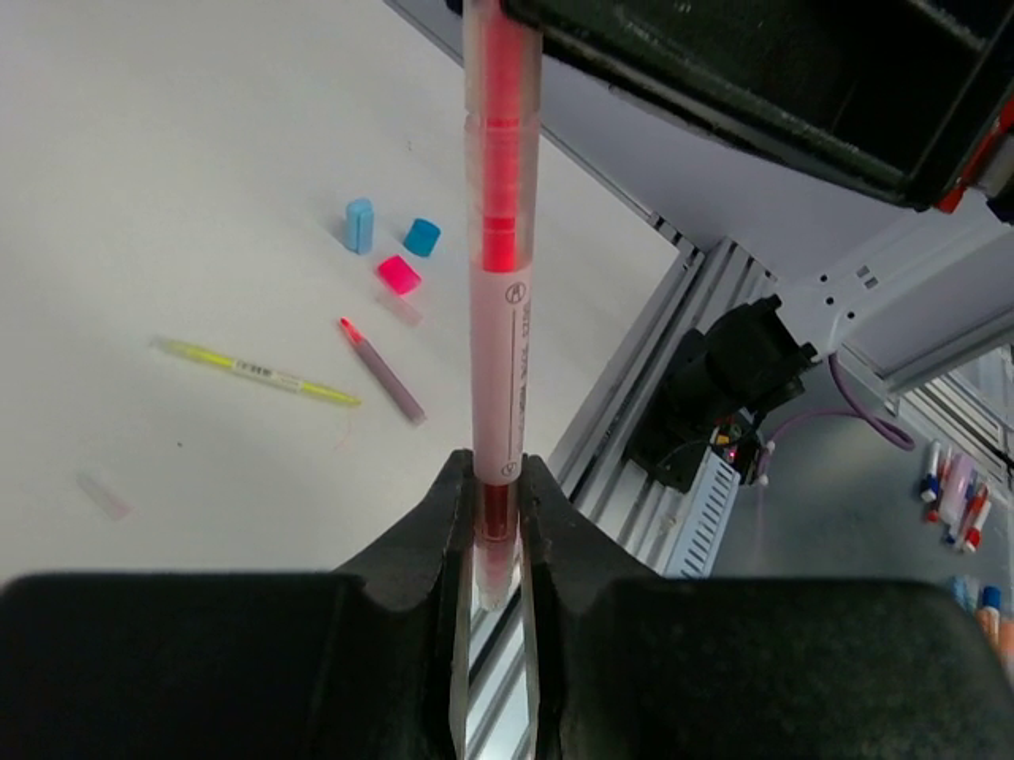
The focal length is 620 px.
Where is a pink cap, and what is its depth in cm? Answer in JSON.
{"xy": [396, 273], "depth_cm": 52.6}
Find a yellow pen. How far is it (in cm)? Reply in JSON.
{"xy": [181, 349], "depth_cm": 42.5}
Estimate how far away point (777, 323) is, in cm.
49.0
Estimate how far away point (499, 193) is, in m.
0.09
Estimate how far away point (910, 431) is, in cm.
78.5
